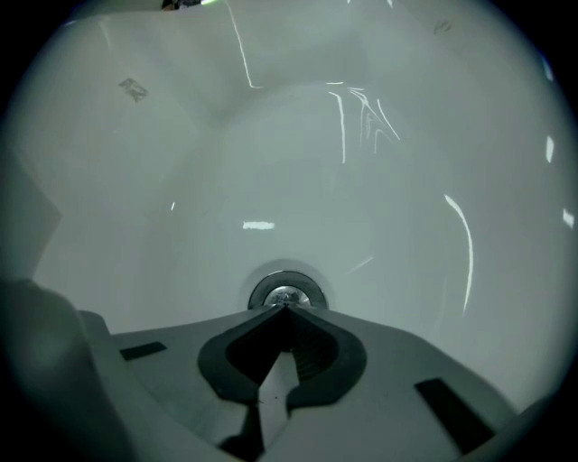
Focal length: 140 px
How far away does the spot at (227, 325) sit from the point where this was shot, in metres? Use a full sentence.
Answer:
The spot at (227, 325) sits 0.07 m from the camera.
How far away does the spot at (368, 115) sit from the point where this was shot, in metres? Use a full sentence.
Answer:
The spot at (368, 115) sits 0.24 m from the camera.
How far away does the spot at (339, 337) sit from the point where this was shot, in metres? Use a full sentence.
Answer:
The spot at (339, 337) sits 0.06 m from the camera.
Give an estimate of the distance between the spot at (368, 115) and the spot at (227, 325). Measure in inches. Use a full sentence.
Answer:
As the crow flies, the spot at (368, 115) to the spot at (227, 325) is 17 in.
